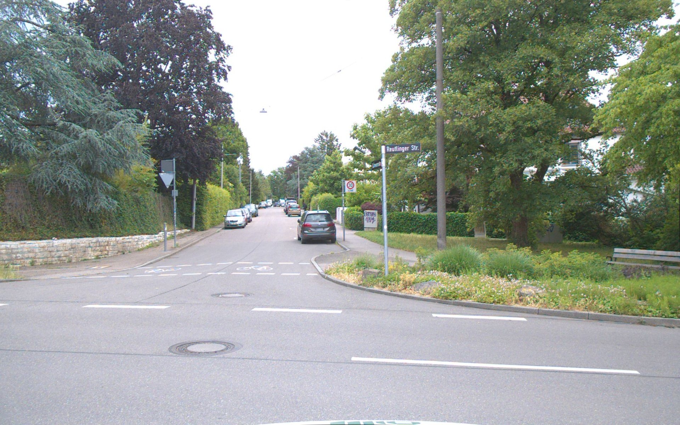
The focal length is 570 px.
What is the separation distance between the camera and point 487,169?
74.4ft

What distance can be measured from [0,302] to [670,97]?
15851 millimetres

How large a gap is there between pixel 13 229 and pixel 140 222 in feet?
32.0

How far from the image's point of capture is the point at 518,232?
2573 centimetres

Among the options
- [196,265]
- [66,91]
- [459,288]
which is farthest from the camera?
[66,91]

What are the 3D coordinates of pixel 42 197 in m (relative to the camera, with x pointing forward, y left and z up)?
(21.77, 11.54, 0.42)

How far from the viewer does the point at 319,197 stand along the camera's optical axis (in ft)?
241

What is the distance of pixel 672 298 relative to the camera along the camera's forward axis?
929 centimetres

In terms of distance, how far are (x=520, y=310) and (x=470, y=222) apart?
891 inches

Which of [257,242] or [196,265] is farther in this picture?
[257,242]

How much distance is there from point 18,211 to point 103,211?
13.1ft

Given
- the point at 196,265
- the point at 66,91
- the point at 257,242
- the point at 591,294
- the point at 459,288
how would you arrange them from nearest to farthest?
the point at 591,294 → the point at 459,288 → the point at 196,265 → the point at 66,91 → the point at 257,242

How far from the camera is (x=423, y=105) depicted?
25.3 m

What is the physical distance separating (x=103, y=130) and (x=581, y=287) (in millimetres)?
19850

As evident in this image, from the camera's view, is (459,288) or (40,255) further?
(40,255)

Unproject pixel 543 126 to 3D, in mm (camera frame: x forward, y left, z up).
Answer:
(21900, -7581, 3009)

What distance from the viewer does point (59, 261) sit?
69.5 ft

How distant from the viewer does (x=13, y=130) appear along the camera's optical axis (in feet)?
63.4

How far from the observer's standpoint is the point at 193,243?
1262 inches

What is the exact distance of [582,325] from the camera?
8.69 m

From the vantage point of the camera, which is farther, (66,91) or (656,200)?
(656,200)

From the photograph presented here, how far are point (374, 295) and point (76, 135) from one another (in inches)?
669

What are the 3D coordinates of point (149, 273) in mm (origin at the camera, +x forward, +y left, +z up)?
(17411, 5962, -1872)
